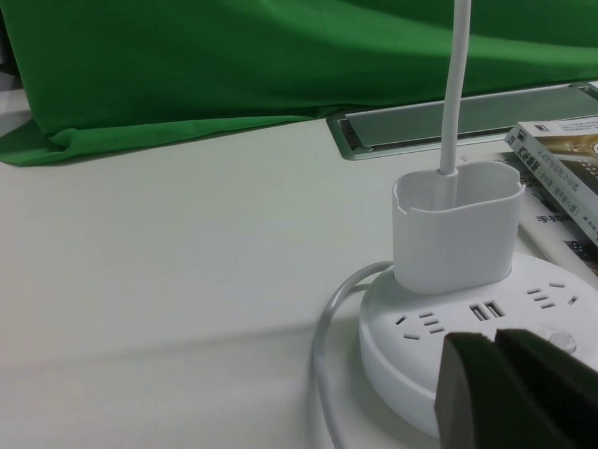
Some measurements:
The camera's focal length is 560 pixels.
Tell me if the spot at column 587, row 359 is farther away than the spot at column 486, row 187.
nope
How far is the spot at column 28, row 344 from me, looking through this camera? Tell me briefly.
Depth: 37.8 cm.
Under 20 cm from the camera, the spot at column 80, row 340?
nope
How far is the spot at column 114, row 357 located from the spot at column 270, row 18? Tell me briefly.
Somewhere around 39.6 cm.
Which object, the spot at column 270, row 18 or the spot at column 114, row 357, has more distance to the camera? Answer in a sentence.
The spot at column 270, row 18 is deeper.
